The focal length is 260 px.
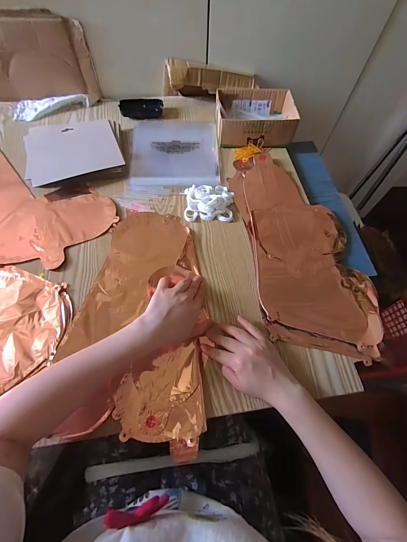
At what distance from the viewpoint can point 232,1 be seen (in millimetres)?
608

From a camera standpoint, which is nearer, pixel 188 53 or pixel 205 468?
pixel 205 468

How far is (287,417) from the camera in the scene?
14.39 inches

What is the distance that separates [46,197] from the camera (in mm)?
579

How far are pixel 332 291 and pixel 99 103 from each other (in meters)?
0.774

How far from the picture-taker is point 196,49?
2.238 feet

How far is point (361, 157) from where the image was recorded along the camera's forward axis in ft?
3.439

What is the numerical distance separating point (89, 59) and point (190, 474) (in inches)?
37.34

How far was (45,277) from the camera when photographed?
0.481m

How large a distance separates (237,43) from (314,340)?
76.0cm

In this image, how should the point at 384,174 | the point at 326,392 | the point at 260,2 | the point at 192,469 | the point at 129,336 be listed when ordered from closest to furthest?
the point at 129,336
the point at 326,392
the point at 192,469
the point at 260,2
the point at 384,174

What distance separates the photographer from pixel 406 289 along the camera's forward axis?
0.763 metres

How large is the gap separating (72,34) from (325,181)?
686 mm

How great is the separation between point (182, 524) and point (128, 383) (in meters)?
0.186

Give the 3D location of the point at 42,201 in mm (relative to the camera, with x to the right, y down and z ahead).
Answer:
(-350, -151, 568)

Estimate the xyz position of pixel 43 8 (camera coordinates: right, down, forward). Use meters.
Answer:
(-0.346, -0.569, 0.565)

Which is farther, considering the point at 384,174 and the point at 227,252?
the point at 384,174

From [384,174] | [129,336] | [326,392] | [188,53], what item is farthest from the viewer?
[384,174]

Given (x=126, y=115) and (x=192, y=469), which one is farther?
(x=126, y=115)

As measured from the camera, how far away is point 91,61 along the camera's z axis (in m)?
0.659

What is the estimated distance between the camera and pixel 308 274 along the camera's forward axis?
49.8 centimetres

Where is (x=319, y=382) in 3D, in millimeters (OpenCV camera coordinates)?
(183, 176, 412)

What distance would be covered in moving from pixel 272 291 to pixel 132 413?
0.302 metres
